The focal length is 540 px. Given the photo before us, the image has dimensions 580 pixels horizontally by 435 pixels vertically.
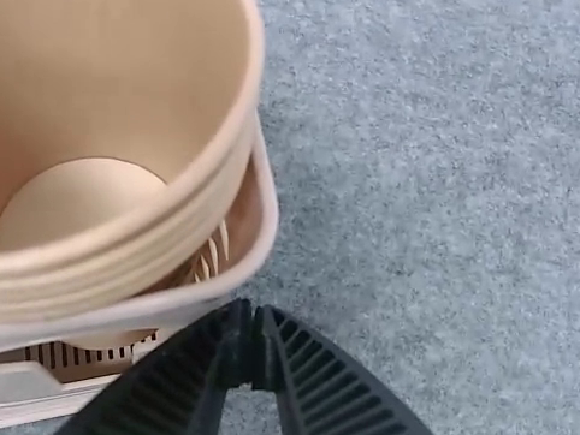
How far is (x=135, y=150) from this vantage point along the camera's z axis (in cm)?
19.2

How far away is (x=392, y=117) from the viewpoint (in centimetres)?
32.7

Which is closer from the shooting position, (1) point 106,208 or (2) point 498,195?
(1) point 106,208

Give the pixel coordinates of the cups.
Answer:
[81, 100]

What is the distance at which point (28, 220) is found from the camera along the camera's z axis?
0.600ft

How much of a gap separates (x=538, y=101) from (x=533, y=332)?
0.511ft

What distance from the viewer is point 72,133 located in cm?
18.6

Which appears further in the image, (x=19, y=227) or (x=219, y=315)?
(x=19, y=227)

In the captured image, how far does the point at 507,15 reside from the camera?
38.7 cm

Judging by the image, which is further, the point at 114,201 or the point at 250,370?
the point at 114,201

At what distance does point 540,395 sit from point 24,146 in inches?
10.31

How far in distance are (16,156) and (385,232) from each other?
18.5cm

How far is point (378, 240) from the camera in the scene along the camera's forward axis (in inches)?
11.49

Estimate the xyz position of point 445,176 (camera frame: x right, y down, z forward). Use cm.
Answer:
(9.0, -2.4, 31.9)

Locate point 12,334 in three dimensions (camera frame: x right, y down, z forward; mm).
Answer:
(-49, 21, 96)

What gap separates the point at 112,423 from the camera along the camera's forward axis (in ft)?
0.291

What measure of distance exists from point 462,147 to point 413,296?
0.103m

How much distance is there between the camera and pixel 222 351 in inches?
4.44
